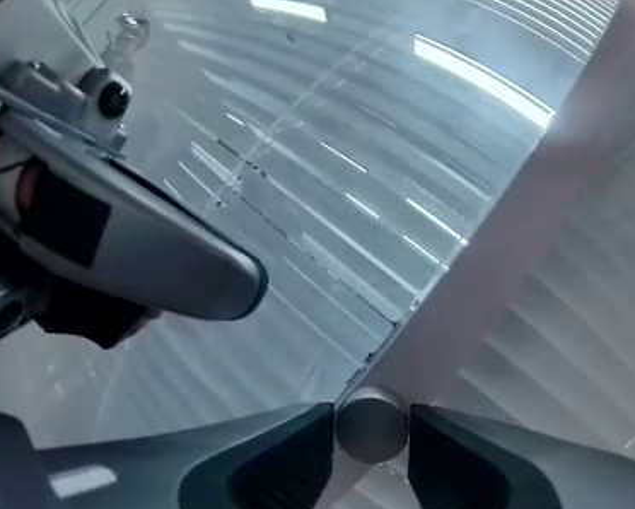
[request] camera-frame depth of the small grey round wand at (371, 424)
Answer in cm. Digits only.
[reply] 9.3
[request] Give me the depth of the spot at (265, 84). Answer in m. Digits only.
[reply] 0.236
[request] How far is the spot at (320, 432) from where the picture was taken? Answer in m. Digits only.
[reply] 0.083
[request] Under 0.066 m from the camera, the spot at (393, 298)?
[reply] nope
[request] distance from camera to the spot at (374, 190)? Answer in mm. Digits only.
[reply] 175
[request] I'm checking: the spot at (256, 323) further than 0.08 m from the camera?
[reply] yep
